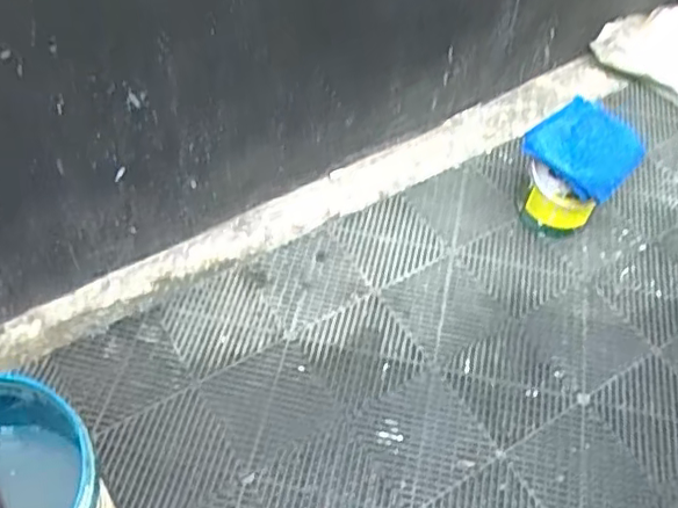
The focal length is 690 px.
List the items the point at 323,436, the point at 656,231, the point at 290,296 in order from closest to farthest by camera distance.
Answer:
the point at 323,436 < the point at 290,296 < the point at 656,231

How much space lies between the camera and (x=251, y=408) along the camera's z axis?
4.145 ft

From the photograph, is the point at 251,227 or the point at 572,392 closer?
the point at 572,392

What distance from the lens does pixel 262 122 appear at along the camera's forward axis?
142.9 cm

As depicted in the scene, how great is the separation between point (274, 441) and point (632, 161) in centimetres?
88.4

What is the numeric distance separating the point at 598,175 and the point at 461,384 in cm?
48.5

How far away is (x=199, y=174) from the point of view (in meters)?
1.409

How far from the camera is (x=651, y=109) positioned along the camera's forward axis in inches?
71.22

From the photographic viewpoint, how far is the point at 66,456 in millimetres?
1047

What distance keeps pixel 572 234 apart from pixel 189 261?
2.778 ft

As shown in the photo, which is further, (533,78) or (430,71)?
(533,78)

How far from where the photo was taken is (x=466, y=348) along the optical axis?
1341 mm

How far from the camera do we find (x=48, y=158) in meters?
1.212

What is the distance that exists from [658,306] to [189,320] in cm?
96.9

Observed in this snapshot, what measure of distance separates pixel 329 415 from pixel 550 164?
66.7 cm

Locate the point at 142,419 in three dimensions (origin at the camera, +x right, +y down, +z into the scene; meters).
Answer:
(-0.354, 0.297, 1.248)

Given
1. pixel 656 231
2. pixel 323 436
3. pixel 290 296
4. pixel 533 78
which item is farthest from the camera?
pixel 533 78

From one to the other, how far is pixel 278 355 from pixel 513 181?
706 mm

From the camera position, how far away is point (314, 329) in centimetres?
136.4

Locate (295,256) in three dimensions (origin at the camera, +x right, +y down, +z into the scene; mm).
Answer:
(-93, 6, 1475)

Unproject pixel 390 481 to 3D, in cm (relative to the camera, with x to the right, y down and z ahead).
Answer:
(8.9, 39.2, 118.7)

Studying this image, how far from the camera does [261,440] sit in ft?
4.010
